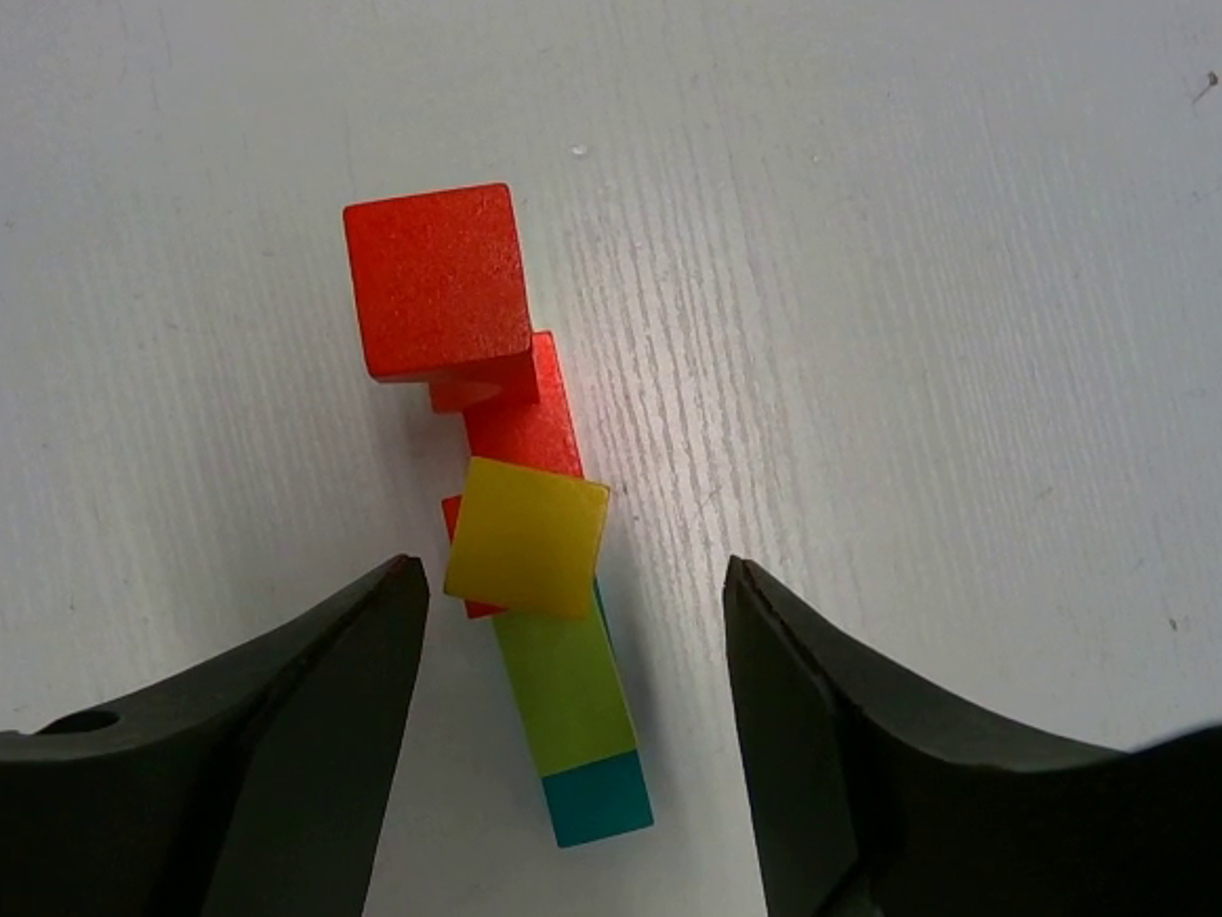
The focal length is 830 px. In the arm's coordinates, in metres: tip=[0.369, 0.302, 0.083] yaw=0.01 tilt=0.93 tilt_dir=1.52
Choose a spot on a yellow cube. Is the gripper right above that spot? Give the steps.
Yellow cube: pixel (531, 526)
Spot straight below the gripper: (573, 579)
Gap right in the image ≈ -0.008 m
Gap up in the image ≈ 0.010 m
Image right, in the arm's axes = (cos(yaw), sin(yaw)) = (cos(0.01), sin(0.01)) = (1.000, 0.010)
Image up, in the arm's axes = (-sin(yaw), cos(yaw)) = (-0.010, 1.000)
Move = gap right × image right + gap up × image up = -0.008 × (1.000, 0.010) + 0.010 × (-0.010, 1.000) = (-0.008, 0.010) m
New position = tip + move = (0.369, 0.302) + (-0.008, 0.010) = (0.361, 0.312) m
Length of the move = √((-0.008)² + 0.010²) = 0.013 m
Lined up (within 0.02 m)? 0.013 < 0.02, so yes
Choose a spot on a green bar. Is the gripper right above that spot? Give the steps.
Green bar: pixel (558, 659)
Spot straight below the gripper: (573, 579)
Gap right in the image ≈ -0.002 m
Gap up in the image ≈ -0.022 m
Image right, in the arm's axes = (cos(yaw), sin(yaw)) = (cos(0.01), sin(0.01)) = (1.000, 0.010)
Image up, in the arm's axes = (-sin(yaw), cos(yaw)) = (-0.010, 1.000)
Move = gap right × image right + gap up × image up = -0.002 × (1.000, 0.010) + (-0.022) × (-0.010, 1.000) = (-0.002, -0.022) m
New position = tip + move = (0.369, 0.302) + (-0.002, -0.022) = (0.367, 0.280) m
Length of the move = √((-0.002)² + (-0.022)²) = 0.022 m
Lined up (within 0.02 m)? 0.022 ≥ 0.02, so no
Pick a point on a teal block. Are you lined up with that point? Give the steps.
Teal block: pixel (596, 800)
Spot straight below the gripper: (573, 579)
Gap right in the image ≈ 0.007 m
Gap up in the image ≈ -0.059 m
Image right, in the arm's axes = (cos(yaw), sin(yaw)) = (cos(0.01), sin(0.01)) = (1.000, 0.010)
Image up, in the arm's axes = (-sin(yaw), cos(yaw)) = (-0.010, 1.000)
Move = gap right × image right + gap up × image up = 0.007 × (1.000, 0.010) + (-0.059) × (-0.010, 1.000) = (0.008, -0.059) m
New position = tip + move = (0.369, 0.302) + (0.008, -0.059) = (0.377, 0.243) m
Length of the move = √(0.008² + (-0.059)²) = 0.060 m
Lined up (within 0.02 m)? 0.060 ≥ 0.02, so no
